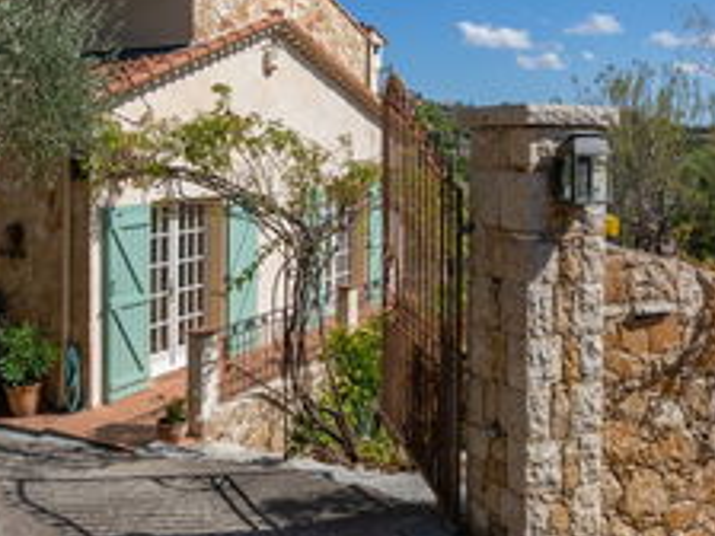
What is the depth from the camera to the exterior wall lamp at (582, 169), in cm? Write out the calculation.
Edges: (582, 133), (582, 206)
Physical size across the line of sight ~ 38.6 cm
Size in pixels = 206 - 133 = 73 px
Focal length ~ 840 px
Distance from the camera = focal length * physical size / size in pixels = 840 * 38.6 / 73 = 444.2 cm
